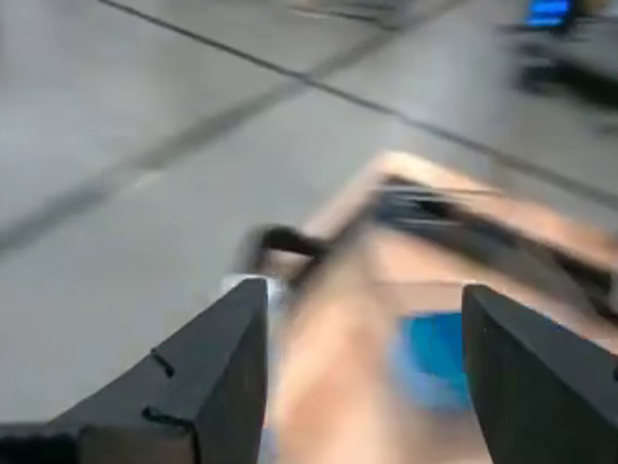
Is the spot at (296, 6) nearer than 3 metres to the camera or not? (yes/no) no
Of the two, the spot at (328, 107) and the spot at (13, 267), which one is farther back? Answer in a sentence. Comparing the spot at (13, 267) and the spot at (328, 107), the more distant object is the spot at (328, 107).
Out of the spot at (267, 19) and the spot at (525, 133), which one is the farther away? Answer in a sentence. Of the spot at (267, 19) and the spot at (525, 133), the more remote from the camera is the spot at (267, 19).
Estimate the camera's range to the spot at (4, 47). Answer in a sentence. From where the picture was taken, the spot at (4, 47) is about 2.8 metres away.
Give me the depth of the spot at (432, 194). Answer in a sentence. The z-distance from the camera to the spot at (432, 194) is 0.7 metres.
